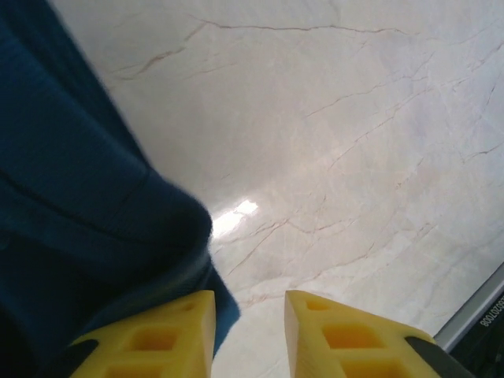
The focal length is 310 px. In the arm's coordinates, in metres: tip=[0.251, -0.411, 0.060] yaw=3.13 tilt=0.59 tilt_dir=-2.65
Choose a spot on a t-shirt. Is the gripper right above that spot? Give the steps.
T-shirt: pixel (71, 213)
Spot straight below the gripper: (209, 269)
Gap right in the image ~ -0.044 m
Gap up in the image ~ 0.028 m
Image right, in the arm's axes = (cos(yaw), sin(yaw)) = (cos(3.13), sin(3.13)) = (-1.000, 0.012)
Image up, in the arm's axes = (-sin(yaw), cos(yaw)) = (-0.012, -1.000)
Move = gap right * image right + gap up * image up = -0.044 * (-1.000, 0.012) + 0.028 * (-0.012, -1.000) = (0.044, -0.029) m
Goal = tip + move = (0.251, -0.411) + (0.044, -0.029) = (0.295, -0.440) m
Distance to move = sqrt(0.044**2 + (-0.029)**2) = 0.053 m
Lined up (within 0.02 m)? 0.053 >= 0.02, so no
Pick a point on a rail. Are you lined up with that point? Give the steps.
Rail: pixel (472, 315)
Spot straight below the gripper: (209, 269)
Gap right in the image ~ 0.235 m
Gap up in the image ~ -0.101 m
Image right, in the arm's axes = (cos(yaw), sin(yaw)) = (cos(3.13), sin(3.13)) = (-1.000, 0.012)
Image up, in the arm's axes = (-sin(yaw), cos(yaw)) = (-0.012, -1.000)
Move = gap right * image right + gap up * image up = 0.235 * (-1.000, 0.012) + (-0.101) * (-0.012, -1.000) = (-0.234, 0.104) m
Goal = tip + move = (0.251, -0.411) + (-0.234, 0.104) = (0.017, -0.307) m
Distance to move = sqrt((-0.234)**2 + 0.104**2) = 0.256 m
Lined up (within 0.02 m)? 0.256 >= 0.02, so no
